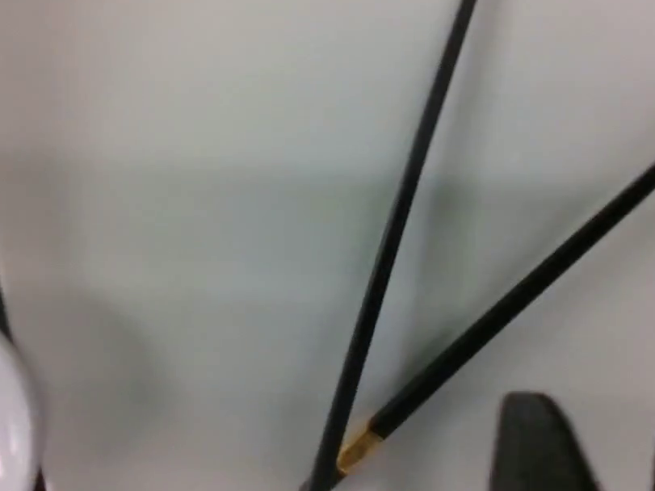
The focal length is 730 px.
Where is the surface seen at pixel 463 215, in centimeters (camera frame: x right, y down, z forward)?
(4.1, -0.9, 22.1)

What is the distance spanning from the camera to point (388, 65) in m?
0.212

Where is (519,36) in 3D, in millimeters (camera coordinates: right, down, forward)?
(53, -58, 205)

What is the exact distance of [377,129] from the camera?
0.218 m

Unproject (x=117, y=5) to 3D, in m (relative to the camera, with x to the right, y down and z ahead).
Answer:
(-0.062, -0.070, 0.218)

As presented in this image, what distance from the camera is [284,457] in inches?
9.91

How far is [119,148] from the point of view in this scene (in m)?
0.231

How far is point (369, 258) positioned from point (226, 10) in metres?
0.085

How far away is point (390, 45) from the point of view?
0.211 m

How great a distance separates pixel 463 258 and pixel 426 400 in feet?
0.163

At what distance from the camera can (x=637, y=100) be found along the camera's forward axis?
204 mm

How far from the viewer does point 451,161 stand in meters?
0.217

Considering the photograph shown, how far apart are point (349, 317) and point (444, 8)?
98 mm

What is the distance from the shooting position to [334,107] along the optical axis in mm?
218

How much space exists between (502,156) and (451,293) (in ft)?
0.148

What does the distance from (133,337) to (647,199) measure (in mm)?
168

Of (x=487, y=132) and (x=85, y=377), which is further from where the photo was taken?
(x=85, y=377)

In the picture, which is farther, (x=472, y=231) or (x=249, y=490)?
(x=249, y=490)

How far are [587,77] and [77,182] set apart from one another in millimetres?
157

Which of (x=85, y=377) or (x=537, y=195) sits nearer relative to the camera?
(x=537, y=195)

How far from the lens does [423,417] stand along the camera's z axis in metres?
0.241
